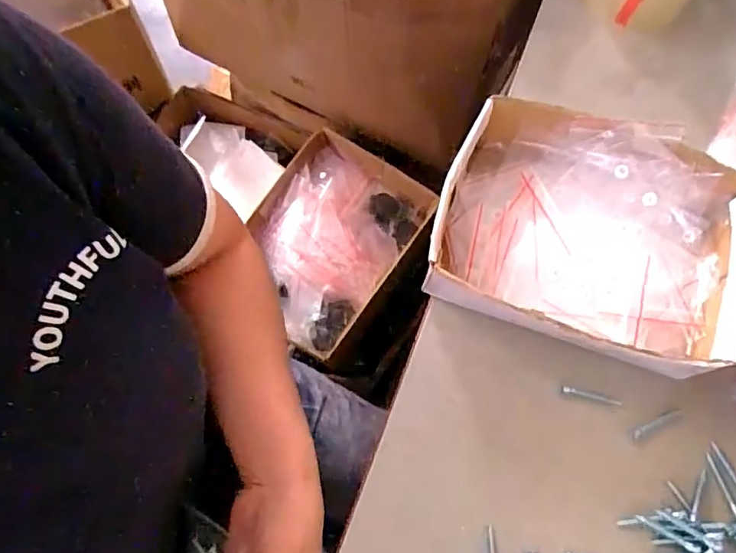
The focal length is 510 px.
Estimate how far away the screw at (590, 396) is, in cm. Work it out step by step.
Endpoints: (559, 390), (620, 404)
True size ~ 4.9 cm
Size in the image = sqrt((620 - 559)**2 + (404 - 390)**2) = 63 px
Depth = focal length * true size / size in the image = 510 * 4.9 / 63 = 39.7 cm
